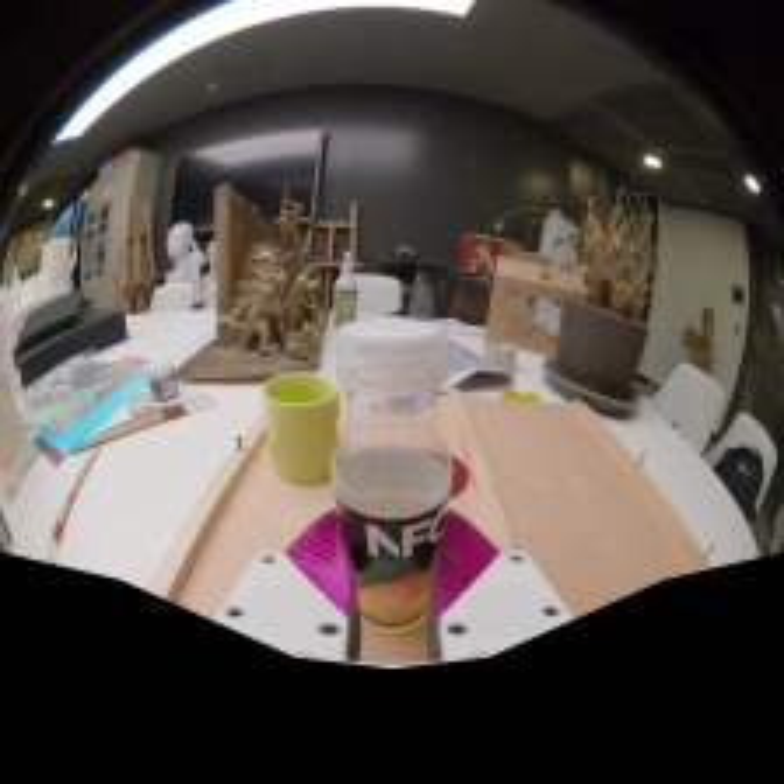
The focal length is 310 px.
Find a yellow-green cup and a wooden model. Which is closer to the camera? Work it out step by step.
Yellow-green cup: pixel (306, 425), depth: about 27.3 cm
Wooden model: pixel (271, 281), depth: about 52.7 cm
Depths: 27.3 < 52.7
Closer: yellow-green cup
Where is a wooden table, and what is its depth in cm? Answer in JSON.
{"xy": [579, 491], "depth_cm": 31.6}
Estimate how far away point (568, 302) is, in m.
0.56
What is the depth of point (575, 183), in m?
2.12
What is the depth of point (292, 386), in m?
0.33
